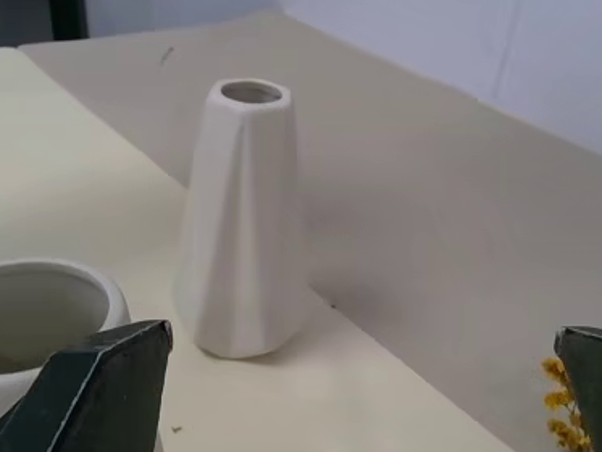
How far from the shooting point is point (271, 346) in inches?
14.13

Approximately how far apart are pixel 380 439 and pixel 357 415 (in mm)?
18

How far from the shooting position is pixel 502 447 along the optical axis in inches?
12.71

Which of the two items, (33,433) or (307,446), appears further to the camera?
(307,446)

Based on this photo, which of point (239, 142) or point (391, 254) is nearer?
point (239, 142)

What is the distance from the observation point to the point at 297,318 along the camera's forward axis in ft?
1.204

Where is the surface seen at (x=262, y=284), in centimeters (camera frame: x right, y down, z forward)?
(-2.0, 3.2, 33.8)

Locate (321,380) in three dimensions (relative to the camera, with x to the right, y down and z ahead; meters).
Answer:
(0.012, 0.087, 0.353)

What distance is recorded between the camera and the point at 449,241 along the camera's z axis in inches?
19.18

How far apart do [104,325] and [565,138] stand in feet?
1.987

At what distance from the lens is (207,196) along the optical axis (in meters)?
0.316

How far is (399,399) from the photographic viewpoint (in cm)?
34.6

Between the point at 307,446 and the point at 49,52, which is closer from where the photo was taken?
the point at 307,446

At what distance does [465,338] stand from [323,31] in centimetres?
62.3

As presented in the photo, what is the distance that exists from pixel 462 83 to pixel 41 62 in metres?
0.488

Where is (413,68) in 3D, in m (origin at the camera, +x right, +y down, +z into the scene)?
(0.141, -0.194, 0.805)

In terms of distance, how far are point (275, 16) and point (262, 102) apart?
2.339ft

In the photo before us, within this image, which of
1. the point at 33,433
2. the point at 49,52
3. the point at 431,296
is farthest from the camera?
the point at 49,52

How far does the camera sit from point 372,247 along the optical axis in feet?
1.542

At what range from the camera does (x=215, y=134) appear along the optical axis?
307 millimetres

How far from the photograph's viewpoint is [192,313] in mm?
347

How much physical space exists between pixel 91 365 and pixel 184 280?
0.906 feet

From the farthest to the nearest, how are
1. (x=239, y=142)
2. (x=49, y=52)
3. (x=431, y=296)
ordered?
(x=49, y=52)
(x=431, y=296)
(x=239, y=142)
